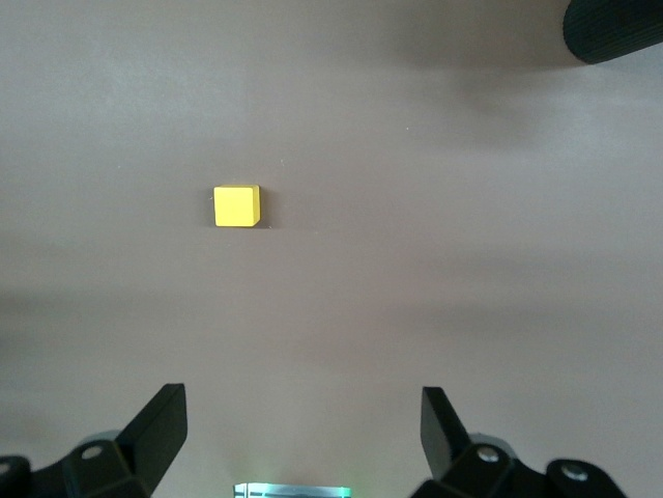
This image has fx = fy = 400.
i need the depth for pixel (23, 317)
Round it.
~0.60 m.
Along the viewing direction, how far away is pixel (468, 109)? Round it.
~0.53 m.
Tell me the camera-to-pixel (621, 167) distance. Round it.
~0.55 m.
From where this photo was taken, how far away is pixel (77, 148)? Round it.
~0.54 m.
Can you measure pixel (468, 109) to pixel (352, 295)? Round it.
~0.30 m.
